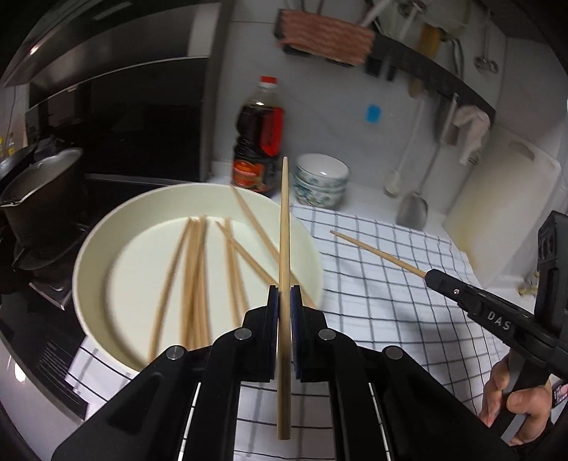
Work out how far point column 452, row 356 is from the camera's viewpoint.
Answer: 232mm
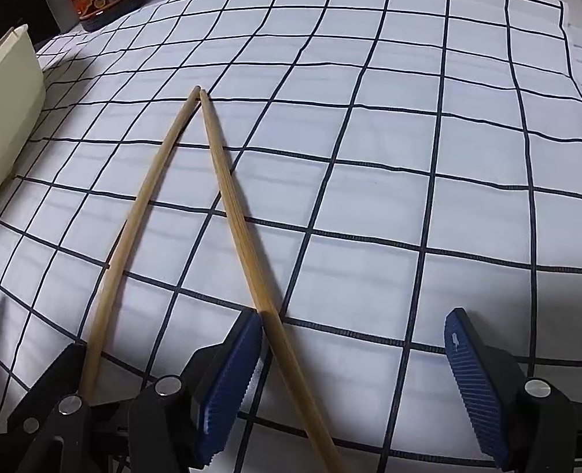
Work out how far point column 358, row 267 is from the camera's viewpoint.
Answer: 134mm
